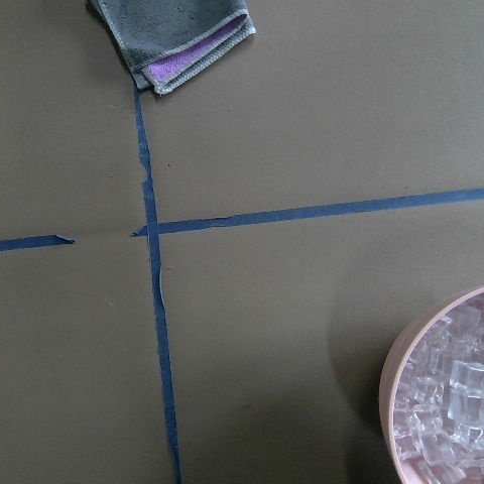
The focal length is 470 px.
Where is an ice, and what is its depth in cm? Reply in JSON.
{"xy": [471, 378], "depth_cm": 36.3}
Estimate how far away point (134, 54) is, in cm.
41.7
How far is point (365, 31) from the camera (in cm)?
42.5
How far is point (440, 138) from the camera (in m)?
0.421
